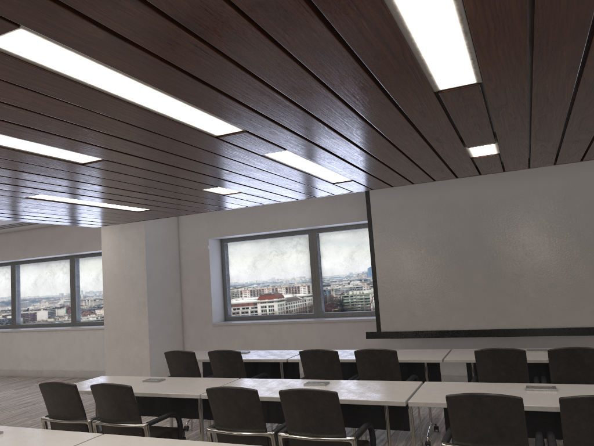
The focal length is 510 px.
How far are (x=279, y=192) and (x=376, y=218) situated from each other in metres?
2.02

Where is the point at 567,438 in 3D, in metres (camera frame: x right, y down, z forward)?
(1.33, 1.06, 2.54)

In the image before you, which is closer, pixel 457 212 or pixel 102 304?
pixel 457 212

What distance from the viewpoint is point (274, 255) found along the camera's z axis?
28.3ft

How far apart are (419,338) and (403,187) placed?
2.14m

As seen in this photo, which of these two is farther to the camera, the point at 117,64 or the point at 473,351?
the point at 473,351

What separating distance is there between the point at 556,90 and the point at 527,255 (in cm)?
382

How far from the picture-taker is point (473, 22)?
188 centimetres

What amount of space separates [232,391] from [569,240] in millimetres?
4540

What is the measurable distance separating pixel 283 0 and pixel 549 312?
18.1ft

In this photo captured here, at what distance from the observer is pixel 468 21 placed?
73.6 inches

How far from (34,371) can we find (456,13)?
1072 cm

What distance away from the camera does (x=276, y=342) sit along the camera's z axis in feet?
26.4

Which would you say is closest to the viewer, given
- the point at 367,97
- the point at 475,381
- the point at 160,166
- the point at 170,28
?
the point at 170,28

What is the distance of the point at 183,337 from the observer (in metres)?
8.76

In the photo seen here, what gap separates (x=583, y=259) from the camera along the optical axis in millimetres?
5854

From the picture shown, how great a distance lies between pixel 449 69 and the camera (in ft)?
7.65

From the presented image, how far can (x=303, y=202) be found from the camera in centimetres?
802

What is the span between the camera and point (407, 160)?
417 cm

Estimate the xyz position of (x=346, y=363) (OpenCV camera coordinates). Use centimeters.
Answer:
(52, 149, 546)

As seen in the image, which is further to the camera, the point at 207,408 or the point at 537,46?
the point at 207,408

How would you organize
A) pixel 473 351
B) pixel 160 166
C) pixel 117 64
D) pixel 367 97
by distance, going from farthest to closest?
pixel 473 351, pixel 160 166, pixel 367 97, pixel 117 64

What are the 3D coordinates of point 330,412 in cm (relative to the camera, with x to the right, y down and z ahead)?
(19, 110, 299)
